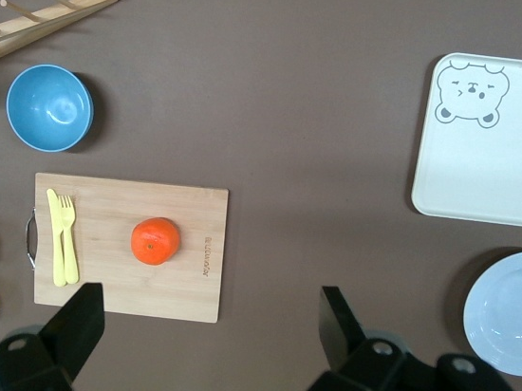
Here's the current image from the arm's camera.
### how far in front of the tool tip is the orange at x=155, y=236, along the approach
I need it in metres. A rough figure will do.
0.40 m.

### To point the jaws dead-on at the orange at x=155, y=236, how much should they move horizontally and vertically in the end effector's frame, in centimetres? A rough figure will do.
12 cm left; 8 cm down.

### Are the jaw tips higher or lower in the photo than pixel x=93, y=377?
Higher.

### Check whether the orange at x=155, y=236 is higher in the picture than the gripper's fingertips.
Yes.

